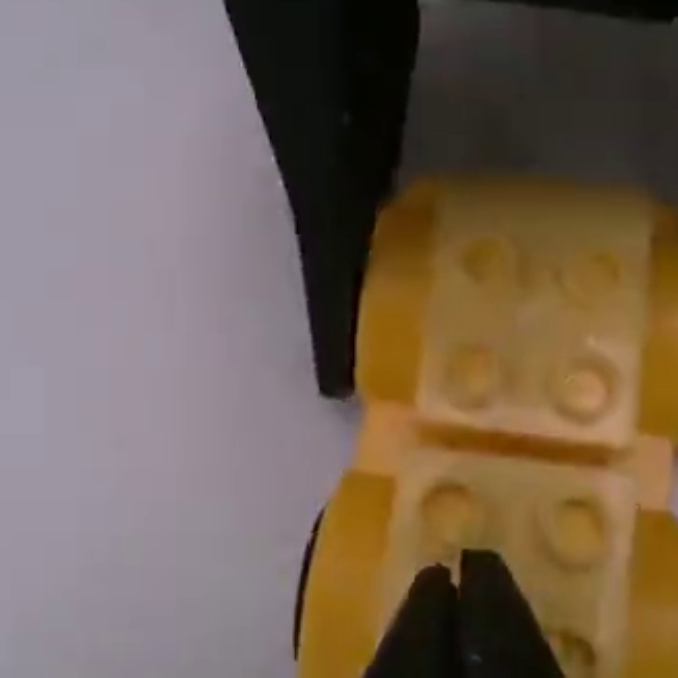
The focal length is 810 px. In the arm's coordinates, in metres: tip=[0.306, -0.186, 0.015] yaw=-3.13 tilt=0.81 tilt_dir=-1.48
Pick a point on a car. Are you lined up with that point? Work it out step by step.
Car: at (531, 322)
Where the gripper would land if lowered vertically: (486, 602)
Error right in the picture ≈ 0.009 m
Error up in the picture ≈ 0.038 m
Picture right, in the arm's axes = (cos(yaw), sin(yaw)) = (cos(-3.13), sin(-3.13)) = (-1.000, -0.012)
Picture up, in the arm's axes = (-sin(yaw), cos(yaw)) = (0.012, -1.000)
Move = error right · picture right + error up · picture up = 0.009 · (-1.000, -0.012) + 0.038 · (0.012, -1.000) = (-0.009, -0.038) m
Goal = tip + move = (0.306, -0.186) + (-0.009, -0.038) = (0.297, -0.224) m
Distance to move = √((-0.009)² + (-0.038)²) = 0.039 m
Lined up (within 0.02 m)? 0.039 ≥ 0.02, so no
